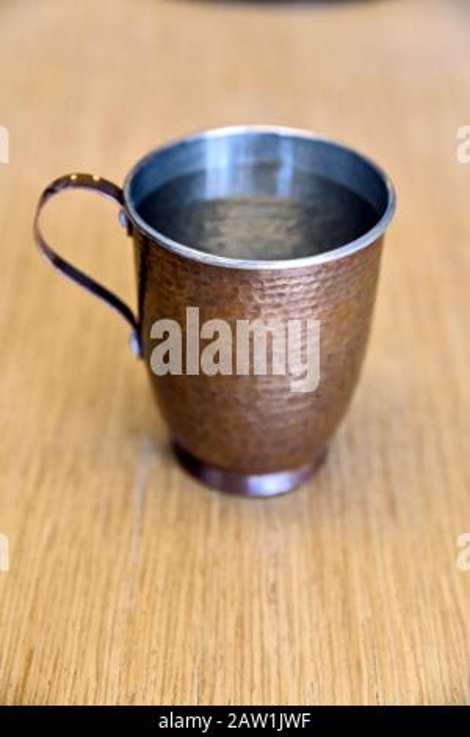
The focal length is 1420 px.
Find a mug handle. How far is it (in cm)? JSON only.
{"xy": [75, 272], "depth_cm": 46.7}
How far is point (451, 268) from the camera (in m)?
0.59
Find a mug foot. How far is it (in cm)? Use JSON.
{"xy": [246, 479], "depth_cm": 48.5}
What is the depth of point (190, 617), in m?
0.44
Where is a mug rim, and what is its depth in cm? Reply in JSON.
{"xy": [260, 262], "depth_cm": 42.3}
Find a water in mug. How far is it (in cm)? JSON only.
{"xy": [257, 214], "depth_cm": 50.1}
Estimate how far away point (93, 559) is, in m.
0.46
